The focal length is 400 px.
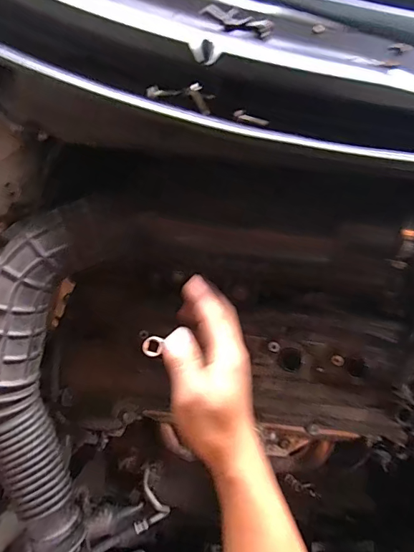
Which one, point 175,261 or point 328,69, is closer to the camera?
point 328,69

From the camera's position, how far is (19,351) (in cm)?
41.4

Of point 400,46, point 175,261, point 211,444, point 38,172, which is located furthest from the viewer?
point 38,172

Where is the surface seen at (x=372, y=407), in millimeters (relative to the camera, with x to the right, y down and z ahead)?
(194, 154, 480)

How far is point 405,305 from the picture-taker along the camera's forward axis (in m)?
0.482

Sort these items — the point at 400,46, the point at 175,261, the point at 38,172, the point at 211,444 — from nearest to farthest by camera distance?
the point at 211,444, the point at 400,46, the point at 175,261, the point at 38,172

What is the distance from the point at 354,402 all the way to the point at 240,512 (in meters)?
0.233

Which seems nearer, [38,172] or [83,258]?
[83,258]

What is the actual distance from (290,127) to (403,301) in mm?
246

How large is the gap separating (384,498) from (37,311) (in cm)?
77.2

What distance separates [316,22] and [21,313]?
410 mm

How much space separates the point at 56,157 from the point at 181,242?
237mm

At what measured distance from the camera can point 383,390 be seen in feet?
1.597

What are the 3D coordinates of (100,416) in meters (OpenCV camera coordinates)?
(-0.134, 0.176, 0.506)

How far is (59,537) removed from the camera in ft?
1.399

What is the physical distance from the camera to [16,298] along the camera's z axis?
413 mm

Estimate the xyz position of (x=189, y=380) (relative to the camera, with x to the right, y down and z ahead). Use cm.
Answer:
(-1.4, 8.4, 32.6)

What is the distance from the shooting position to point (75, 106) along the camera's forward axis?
16.24 inches

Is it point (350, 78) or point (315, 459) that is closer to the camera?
point (350, 78)

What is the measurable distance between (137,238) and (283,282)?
184mm

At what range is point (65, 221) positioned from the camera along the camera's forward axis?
0.426 metres

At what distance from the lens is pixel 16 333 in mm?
411

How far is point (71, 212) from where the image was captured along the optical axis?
0.431 meters
